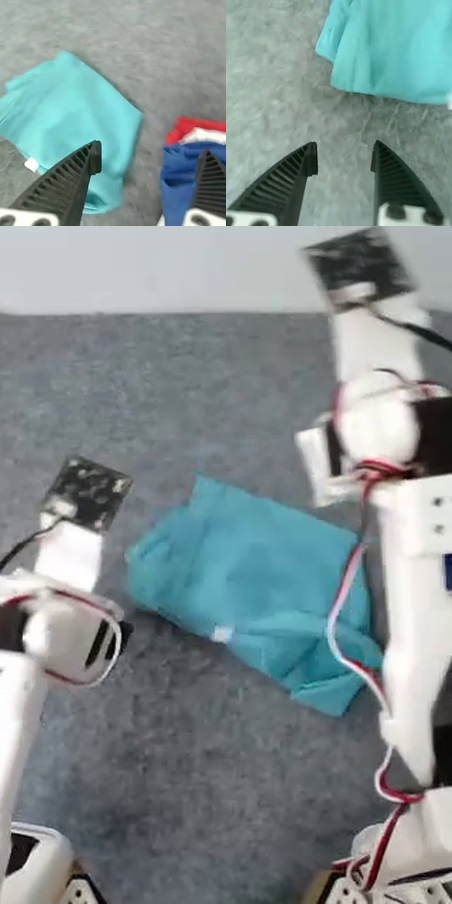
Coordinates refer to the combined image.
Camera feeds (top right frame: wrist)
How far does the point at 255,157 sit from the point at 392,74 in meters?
0.14

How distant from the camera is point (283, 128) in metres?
0.20

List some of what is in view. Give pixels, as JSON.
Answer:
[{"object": "teal shirt", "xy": [405, 47]}]

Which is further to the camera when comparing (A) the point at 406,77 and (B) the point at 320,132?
(B) the point at 320,132

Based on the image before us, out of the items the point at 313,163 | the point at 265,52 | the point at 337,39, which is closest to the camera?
the point at 313,163

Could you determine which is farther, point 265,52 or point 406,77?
point 265,52

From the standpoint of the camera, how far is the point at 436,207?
8.0 centimetres

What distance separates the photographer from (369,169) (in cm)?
19.0

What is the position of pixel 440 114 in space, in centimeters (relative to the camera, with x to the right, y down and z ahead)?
(8.8, 0.1, 18.9)

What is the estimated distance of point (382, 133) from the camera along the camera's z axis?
0.19 metres

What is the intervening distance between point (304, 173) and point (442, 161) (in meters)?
0.13

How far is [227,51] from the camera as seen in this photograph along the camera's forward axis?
0.20 m

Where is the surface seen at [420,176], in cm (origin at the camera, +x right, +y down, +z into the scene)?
(7.0, 5.5, 18.8)

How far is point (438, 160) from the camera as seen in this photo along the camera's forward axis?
0.19 m

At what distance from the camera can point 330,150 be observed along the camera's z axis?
19.2 cm

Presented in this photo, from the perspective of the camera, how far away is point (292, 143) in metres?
0.20

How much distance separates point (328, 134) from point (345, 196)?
0.185 ft

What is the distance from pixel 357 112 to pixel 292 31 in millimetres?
97
